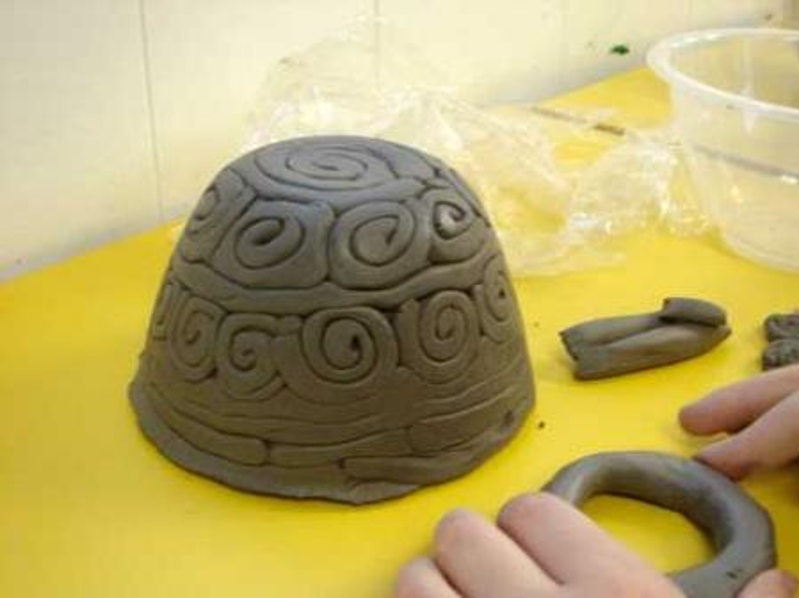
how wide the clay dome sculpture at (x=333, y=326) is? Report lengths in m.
0.133 m, roughly.
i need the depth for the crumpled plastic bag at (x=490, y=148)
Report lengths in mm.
The crumpled plastic bag at (x=490, y=148) sits about 777 mm away.
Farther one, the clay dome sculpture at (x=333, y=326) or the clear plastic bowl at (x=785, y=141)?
The clear plastic bowl is the more distant one.
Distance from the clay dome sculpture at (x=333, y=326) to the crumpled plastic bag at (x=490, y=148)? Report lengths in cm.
Around 25.8 cm, point to point.
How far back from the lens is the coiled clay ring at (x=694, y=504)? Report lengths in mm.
It's roughly 555 mm from the lens.
